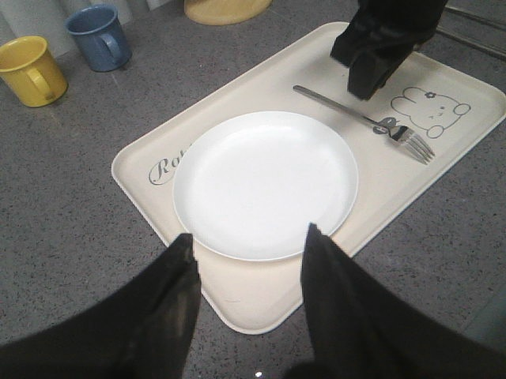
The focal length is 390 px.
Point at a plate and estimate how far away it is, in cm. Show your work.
Position in the image: (266, 174)
Edges: (173, 186), (356, 186)
Span in pixels = 356 - 173 = 183 px
Actual span ≈ 18.2 cm
Distance = focal length · actual span / span in pixels = 390 · 18.2 / 183 = 38.8 cm
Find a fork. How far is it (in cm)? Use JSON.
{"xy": [401, 134], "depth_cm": 40.5}
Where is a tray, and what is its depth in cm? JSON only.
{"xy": [451, 106], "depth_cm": 43.2}
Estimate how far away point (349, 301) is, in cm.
8.3
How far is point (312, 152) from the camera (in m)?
0.41
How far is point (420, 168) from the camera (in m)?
0.39
